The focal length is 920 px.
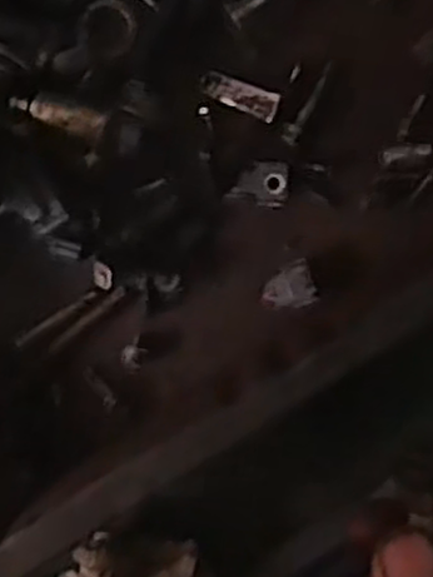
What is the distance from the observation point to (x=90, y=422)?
0.589 metres

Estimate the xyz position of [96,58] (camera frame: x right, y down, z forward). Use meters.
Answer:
(-0.073, -0.142, 0.575)

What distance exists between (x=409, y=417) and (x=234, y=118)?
0.223 meters

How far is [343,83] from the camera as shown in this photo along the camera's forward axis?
0.577 m

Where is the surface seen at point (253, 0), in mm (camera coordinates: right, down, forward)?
(23, -176, 560)

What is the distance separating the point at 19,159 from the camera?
1.912 ft

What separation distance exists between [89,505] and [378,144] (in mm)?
282

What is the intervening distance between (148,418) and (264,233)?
0.138 m

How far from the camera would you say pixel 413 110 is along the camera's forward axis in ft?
1.905

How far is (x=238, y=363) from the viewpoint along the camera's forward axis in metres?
0.574

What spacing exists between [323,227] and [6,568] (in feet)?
0.893

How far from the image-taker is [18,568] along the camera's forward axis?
51.6 cm

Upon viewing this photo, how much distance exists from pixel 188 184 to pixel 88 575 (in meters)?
0.250

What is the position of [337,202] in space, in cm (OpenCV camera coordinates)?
(7.7, -5.5, 58.2)

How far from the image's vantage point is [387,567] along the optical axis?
0.229 meters

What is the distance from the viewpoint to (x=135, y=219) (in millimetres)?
587

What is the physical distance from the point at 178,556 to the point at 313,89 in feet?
1.001

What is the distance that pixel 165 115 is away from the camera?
577 mm
